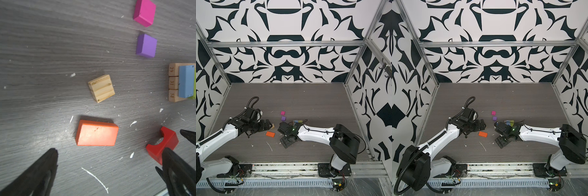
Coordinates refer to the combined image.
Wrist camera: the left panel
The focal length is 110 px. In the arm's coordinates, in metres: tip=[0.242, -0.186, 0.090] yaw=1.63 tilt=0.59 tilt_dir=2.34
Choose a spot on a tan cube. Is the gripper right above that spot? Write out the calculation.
Tan cube: at (101, 88)
Spot straight below the gripper: (84, 126)
Error right in the image ≈ 0.025 m
Error up in the image ≈ 0.048 m
Image right, in the arm's axes = (cos(yaw), sin(yaw)) = (cos(1.63), sin(1.63)) = (-0.059, 0.998)
Image up, in the arm's axes = (-sin(yaw), cos(yaw)) = (-0.998, -0.059)
Move = error right × image right + error up × image up = 0.025 × (-0.059, 0.998) + 0.048 × (-0.998, -0.059) = (-0.049, 0.022) m
New position = tip + move = (0.242, -0.186) + (-0.049, 0.022) = (0.193, -0.164) m
Distance to move = √((-0.049)² + 0.022²) = 0.054 m
Lined up (within 0.02 m)? 0.054 ≥ 0.02, so no
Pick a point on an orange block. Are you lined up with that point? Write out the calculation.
Orange block: at (96, 133)
Spot straight below the gripper: (84, 126)
Error right in the image ≈ 0.017 m
Error up in the image ≈ -0.014 m
Image right, in the arm's axes = (cos(yaw), sin(yaw)) = (cos(1.63), sin(1.63)) = (-0.059, 0.998)
Image up, in the arm's axes = (-sin(yaw), cos(yaw)) = (-0.998, -0.059)
Move = error right × image right + error up × image up = 0.017 × (-0.059, 0.998) + (-0.014) × (-0.998, -0.059) = (0.013, 0.018) m
New position = tip + move = (0.242, -0.186) + (0.013, 0.018) = (0.255, -0.168) m
Distance to move = √(0.013² + 0.018²) = 0.022 m
Lined up (within 0.02 m)? 0.022 ≥ 0.02, so no
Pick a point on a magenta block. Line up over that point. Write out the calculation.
Magenta block: at (144, 10)
Spot straight below the gripper: (84, 126)
Error right in the image ≈ 0.098 m
Error up in the image ≈ 0.159 m
Image right, in the arm's axes = (cos(yaw), sin(yaw)) = (cos(1.63), sin(1.63)) = (-0.059, 0.998)
Image up, in the arm's axes = (-sin(yaw), cos(yaw)) = (-0.998, -0.059)
Move = error right × image right + error up × image up = 0.098 × (-0.059, 0.998) + 0.159 × (-0.998, -0.059) = (-0.164, 0.088) m
New position = tip + move = (0.242, -0.186) + (-0.164, 0.088) = (0.078, -0.098) m
Distance to move = √((-0.164)² + 0.088²) = 0.186 m
Lined up before moving (within 0.02 m)? 0.186 ≥ 0.02, so no
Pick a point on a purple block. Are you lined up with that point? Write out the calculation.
Purple block: at (146, 45)
Spot straight below the gripper: (84, 126)
Error right in the image ≈ 0.104 m
Error up in the image ≈ 0.110 m
Image right, in the arm's axes = (cos(yaw), sin(yaw)) = (cos(1.63), sin(1.63)) = (-0.059, 0.998)
Image up, in the arm's axes = (-sin(yaw), cos(yaw)) = (-0.998, -0.059)
Move = error right × image right + error up × image up = 0.104 × (-0.059, 0.998) + 0.110 × (-0.998, -0.059) = (-0.116, 0.097) m
New position = tip + move = (0.242, -0.186) + (-0.116, 0.097) = (0.126, -0.089) m
Distance to move = √((-0.116)² + 0.097²) = 0.151 m
Lined up (within 0.02 m)? 0.151 ≥ 0.02, so no
